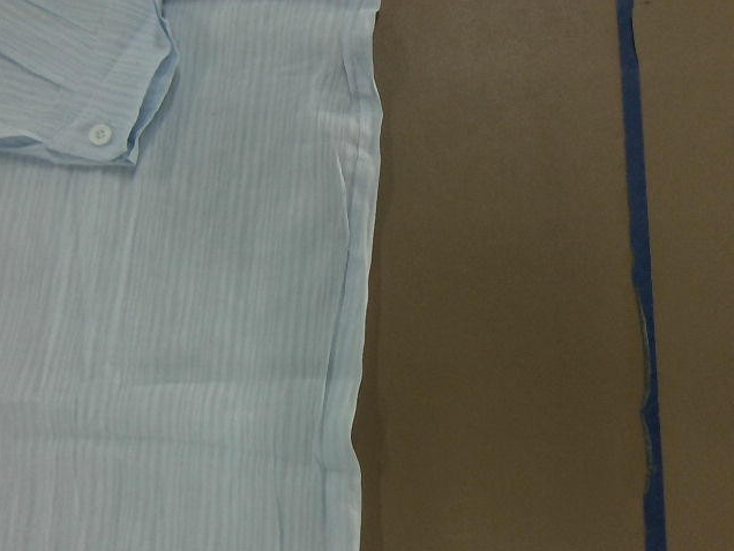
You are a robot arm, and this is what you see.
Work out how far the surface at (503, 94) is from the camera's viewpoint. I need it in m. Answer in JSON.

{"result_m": 0.288}

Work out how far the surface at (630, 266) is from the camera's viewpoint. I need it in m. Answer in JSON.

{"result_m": 0.270}

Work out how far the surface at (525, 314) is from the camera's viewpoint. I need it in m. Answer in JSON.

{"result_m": 0.271}

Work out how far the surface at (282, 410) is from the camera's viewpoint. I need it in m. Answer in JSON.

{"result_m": 0.270}

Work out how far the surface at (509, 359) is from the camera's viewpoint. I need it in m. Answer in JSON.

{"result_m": 0.268}

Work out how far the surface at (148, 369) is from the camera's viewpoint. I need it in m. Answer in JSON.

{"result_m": 0.279}

